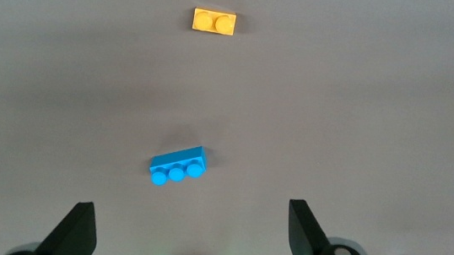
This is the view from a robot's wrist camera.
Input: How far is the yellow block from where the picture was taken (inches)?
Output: 19.4 in.
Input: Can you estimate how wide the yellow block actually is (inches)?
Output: 1.2 in.
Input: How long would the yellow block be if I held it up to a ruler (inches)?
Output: 2.5 in.
